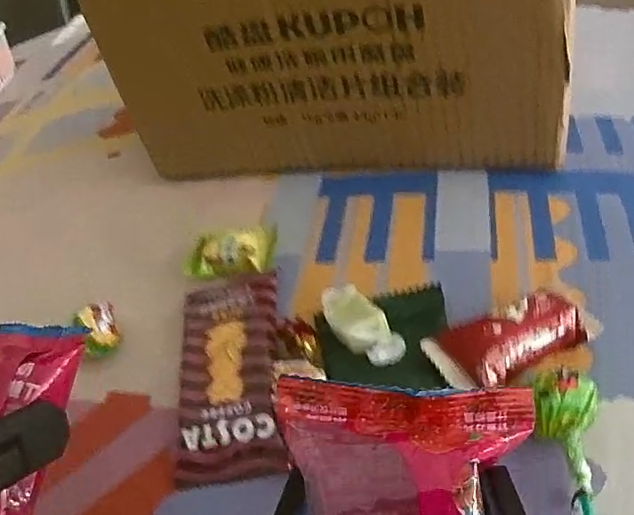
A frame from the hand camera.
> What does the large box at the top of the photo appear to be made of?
The box appears to be made of cardboard.
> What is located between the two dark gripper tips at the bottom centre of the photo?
A shiny pink and red packet is located between the dark gripper tips.
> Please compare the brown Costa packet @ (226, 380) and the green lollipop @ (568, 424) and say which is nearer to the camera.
The green lollipop.
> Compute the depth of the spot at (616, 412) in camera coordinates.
16.6 cm.
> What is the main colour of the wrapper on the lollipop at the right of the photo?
Bright green
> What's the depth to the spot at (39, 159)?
42.1 cm.
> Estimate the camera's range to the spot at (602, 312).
19.5 cm.
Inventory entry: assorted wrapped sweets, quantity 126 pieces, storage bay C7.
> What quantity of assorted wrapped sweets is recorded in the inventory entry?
126 pieces
